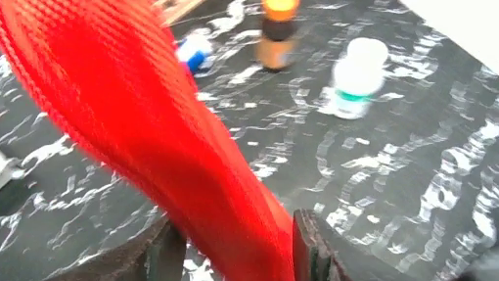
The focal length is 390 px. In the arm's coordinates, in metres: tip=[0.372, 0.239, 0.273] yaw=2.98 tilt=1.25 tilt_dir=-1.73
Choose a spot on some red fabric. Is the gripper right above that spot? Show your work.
Red fabric: at (85, 41)
Going straight down, the gripper lands at: (240, 215)
Offset right in the picture ≈ -0.024 m
Offset up in the picture ≈ 0.007 m
Picture right, in the arm's axes = (cos(yaw), sin(yaw)) = (cos(2.98), sin(2.98)) = (-0.987, 0.161)
Picture up, in the arm's axes = (-sin(yaw), cos(yaw)) = (-0.161, -0.987)
Move = offset right × picture right + offset up × picture up = -0.024 × (-0.987, 0.161) + 0.007 × (-0.161, -0.987) = (0.023, -0.011) m
New position = tip + move = (0.372, 0.239) + (0.023, -0.011) = (0.395, 0.228) m
Distance to move = √(0.023² + (-0.011)²) = 0.025 m
Lined up (within 0.02 m)? 0.025 ≥ 0.02, so no
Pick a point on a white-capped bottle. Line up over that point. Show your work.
White-capped bottle: at (356, 72)
Going straight down, the gripper lands at: (240, 215)
Offset right in the picture ≈ 0.107 m
Offset up in the picture ≈ 0.189 m
Picture right, in the arm's axes = (cos(yaw), sin(yaw)) = (cos(2.98), sin(2.98)) = (-0.987, 0.161)
Picture up, in the arm's axes = (-sin(yaw), cos(yaw)) = (-0.161, -0.987)
Move = offset right × picture right + offset up × picture up = 0.107 × (-0.987, 0.161) + 0.189 × (-0.161, -0.987) = (-0.136, -0.169) m
New position = tip + move = (0.372, 0.239) + (-0.136, -0.169) = (0.236, 0.070) m
Distance to move = √((-0.136)² + (-0.169)²) = 0.217 m
Lined up before moving (within 0.02 m)? 0.217 ≥ 0.02, so no
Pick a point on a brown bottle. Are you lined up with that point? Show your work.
Brown bottle: at (281, 2)
Going straight down, the gripper lands at: (240, 215)
Offset right in the picture ≈ 0.033 m
Offset up in the picture ≈ 0.256 m
Picture right, in the arm's axes = (cos(yaw), sin(yaw)) = (cos(2.98), sin(2.98)) = (-0.987, 0.161)
Picture up, in the arm's axes = (-sin(yaw), cos(yaw)) = (-0.161, -0.987)
Move = offset right × picture right + offset up × picture up = 0.033 × (-0.987, 0.161) + 0.256 × (-0.161, -0.987) = (-0.074, -0.247) m
New position = tip + move = (0.372, 0.239) + (-0.074, -0.247) = (0.298, -0.008) m
Distance to move = √((-0.074)² + (-0.247)²) = 0.258 m
Lined up (within 0.02 m)? 0.258 ≥ 0.02, so no
